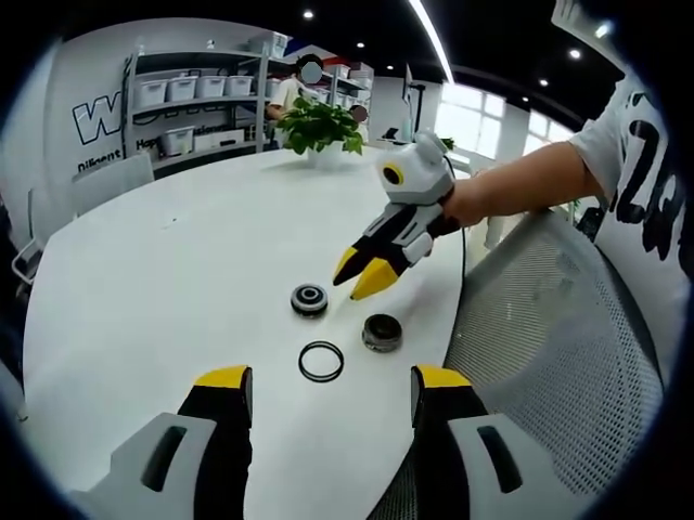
The range from the camera to pixel (223, 139) is 208.9 centimetres.
The range from the camera to pixel (305, 127) is 75.2 centimetres.
The direct distance between pixel (248, 309) and pixel (223, 139) works out to 266.2 centimetres.
The z-distance from the camera to pixel (475, 180) is 24.7 centimetres.
Pixel (274, 73) is farther from the camera than pixel (359, 377) by 200.3 centimetres.
The distance between the lens and pixel (248, 309) is 25.7 centimetres.
